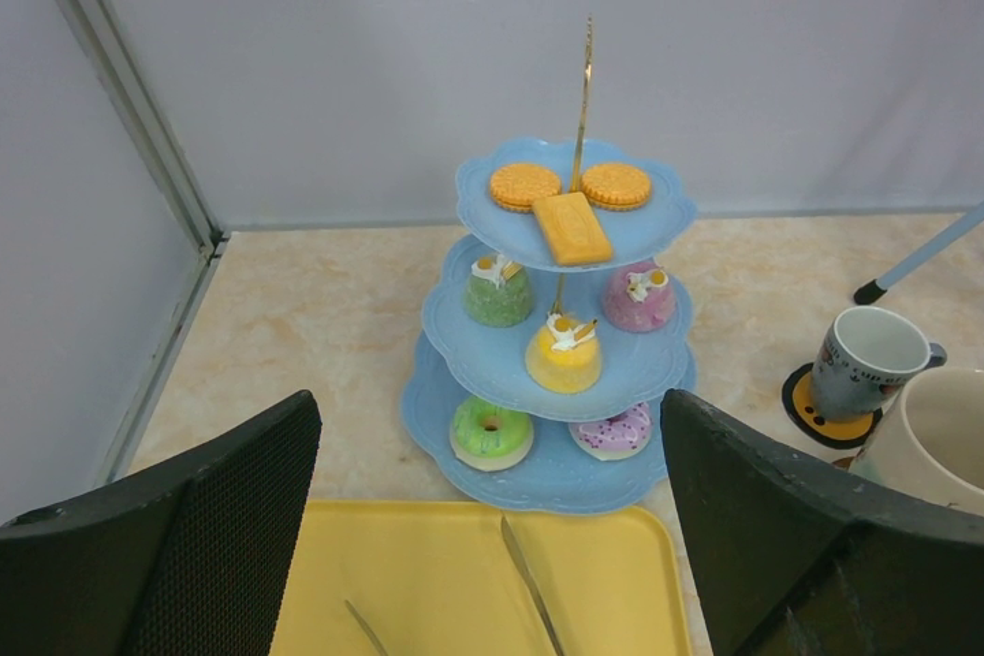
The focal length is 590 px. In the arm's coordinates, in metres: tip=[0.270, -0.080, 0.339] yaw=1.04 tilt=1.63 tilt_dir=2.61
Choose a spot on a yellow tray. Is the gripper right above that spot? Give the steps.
Yellow tray: at (409, 559)
Where the gripper would land: below the picture
Offset right in the picture ~ -0.067 m
Offset up in the picture ~ 0.089 m
Picture right, in the arm's axes = (cos(yaw), sin(yaw)) = (cos(1.04), sin(1.04)) = (0.506, 0.862)
Picture up, in the arm's axes = (-sin(yaw), cos(yaw)) = (-0.862, 0.506)
Move = offset right * picture right + offset up * picture up = -0.067 * (0.506, 0.862) + 0.089 * (-0.862, 0.506) = (-0.111, -0.013) m
Target = tip + move = (0.270, -0.080) + (-0.111, -0.013) = (0.159, -0.093) m
Distance to move = sqrt((-0.111)**2 + (-0.013)**2) = 0.112 m
Lined up (within 0.02 m)? 0.112 >= 0.02, so no
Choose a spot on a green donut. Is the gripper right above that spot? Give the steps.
Green donut: at (489, 427)
Where the gripper would land: below the picture
Offset right in the picture ~ -0.006 m
Offset up in the picture ~ 0.186 m
Picture right, in the arm's axes = (cos(yaw), sin(yaw)) = (cos(1.04), sin(1.04)) = (0.506, 0.862)
Picture up, in the arm's axes = (-sin(yaw), cos(yaw)) = (-0.862, 0.506)
Move = offset right * picture right + offset up * picture up = -0.006 * (0.506, 0.862) + 0.186 * (-0.862, 0.506) = (-0.163, 0.089) m
Target = tip + move = (0.270, -0.080) + (-0.163, 0.089) = (0.107, 0.009) m
Distance to move = sqrt((-0.163)**2 + 0.089**2) = 0.186 m
Lined up (within 0.02 m)? 0.186 >= 0.02, so no
